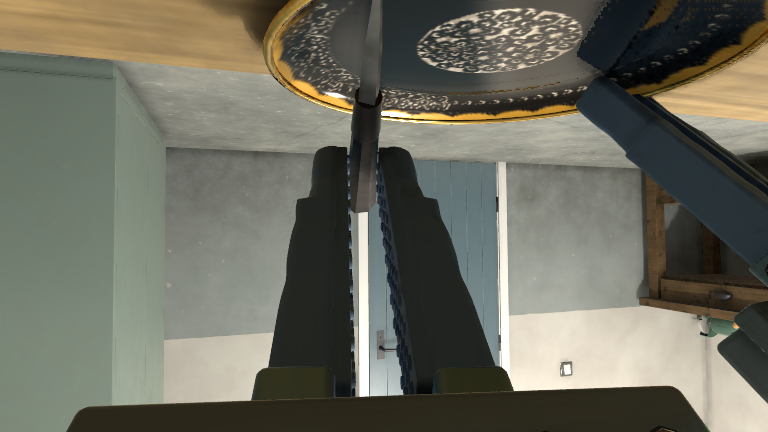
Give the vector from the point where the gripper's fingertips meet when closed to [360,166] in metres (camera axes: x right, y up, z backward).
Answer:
(0.000, 0.000, 0.010)

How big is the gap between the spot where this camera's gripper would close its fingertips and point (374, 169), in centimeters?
0.5

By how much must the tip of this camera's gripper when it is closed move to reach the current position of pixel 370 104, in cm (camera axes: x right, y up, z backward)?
(0.4, 1.3, 4.3)

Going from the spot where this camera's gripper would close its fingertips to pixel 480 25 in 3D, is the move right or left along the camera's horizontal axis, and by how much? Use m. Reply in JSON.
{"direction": "right", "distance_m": 0.041}

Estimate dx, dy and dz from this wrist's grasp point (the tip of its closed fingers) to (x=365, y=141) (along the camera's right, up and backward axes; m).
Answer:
(0.002, 0.005, 0.027)

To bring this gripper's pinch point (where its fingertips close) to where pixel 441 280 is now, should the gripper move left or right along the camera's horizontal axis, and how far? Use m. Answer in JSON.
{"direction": "right", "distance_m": 0.020}

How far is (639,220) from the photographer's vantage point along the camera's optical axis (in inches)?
121.00

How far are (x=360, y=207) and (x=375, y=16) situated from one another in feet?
0.341

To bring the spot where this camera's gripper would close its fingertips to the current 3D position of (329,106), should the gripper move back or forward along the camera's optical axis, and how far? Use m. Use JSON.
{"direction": "forward", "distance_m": 0.059}

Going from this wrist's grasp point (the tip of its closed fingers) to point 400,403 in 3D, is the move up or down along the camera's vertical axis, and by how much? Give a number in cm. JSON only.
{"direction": "down", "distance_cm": 4.2}

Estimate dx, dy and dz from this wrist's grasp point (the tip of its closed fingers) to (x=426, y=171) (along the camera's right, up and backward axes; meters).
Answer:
(0.244, 0.231, -2.450)

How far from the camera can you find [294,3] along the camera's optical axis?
125 millimetres

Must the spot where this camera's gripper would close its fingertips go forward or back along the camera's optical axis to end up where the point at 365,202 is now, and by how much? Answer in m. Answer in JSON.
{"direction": "forward", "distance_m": 0.021}

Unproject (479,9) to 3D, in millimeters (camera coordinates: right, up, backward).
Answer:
(30, 66, -150)

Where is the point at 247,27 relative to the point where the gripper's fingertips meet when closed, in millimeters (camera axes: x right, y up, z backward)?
(-41, 51, -2)

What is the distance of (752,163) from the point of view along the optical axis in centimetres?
290.1

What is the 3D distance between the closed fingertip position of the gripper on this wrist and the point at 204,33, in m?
0.078

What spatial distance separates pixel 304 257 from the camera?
4.13 inches
